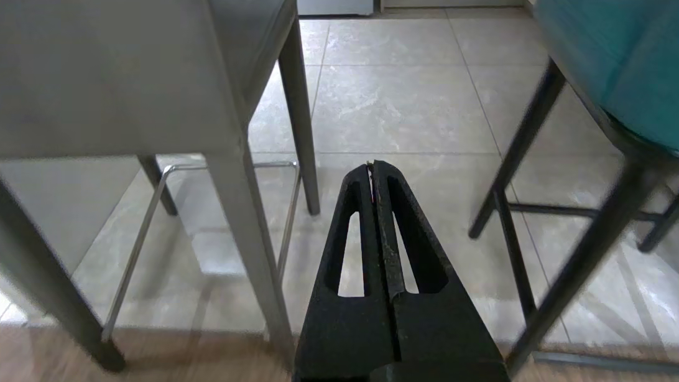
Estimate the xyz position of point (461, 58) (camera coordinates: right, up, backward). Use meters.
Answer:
(0.501, 0.548, -1.656)

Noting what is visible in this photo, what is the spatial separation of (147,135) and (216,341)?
0.555 meters

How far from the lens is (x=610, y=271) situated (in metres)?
0.886

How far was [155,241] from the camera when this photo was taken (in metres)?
1.000

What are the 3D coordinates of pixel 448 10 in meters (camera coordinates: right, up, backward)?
(0.550, 0.917, -2.035)

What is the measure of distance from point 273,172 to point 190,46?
867mm

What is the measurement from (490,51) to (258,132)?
1.053 m

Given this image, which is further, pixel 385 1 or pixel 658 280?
pixel 385 1

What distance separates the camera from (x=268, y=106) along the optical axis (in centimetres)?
144.8

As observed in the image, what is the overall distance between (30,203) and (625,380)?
1196mm

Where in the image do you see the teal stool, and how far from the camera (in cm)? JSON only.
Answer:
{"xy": [645, 45], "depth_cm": 33.9}

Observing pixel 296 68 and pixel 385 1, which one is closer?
pixel 296 68

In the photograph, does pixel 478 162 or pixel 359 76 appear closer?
pixel 478 162

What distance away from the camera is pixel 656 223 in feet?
2.812

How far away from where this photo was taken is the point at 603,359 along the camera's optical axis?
2.056ft

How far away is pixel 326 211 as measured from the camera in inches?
41.63

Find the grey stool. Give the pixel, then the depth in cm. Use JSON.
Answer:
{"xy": [91, 58], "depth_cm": 32.6}

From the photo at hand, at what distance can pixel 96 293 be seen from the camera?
0.898 m

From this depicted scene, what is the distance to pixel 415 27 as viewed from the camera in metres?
1.891
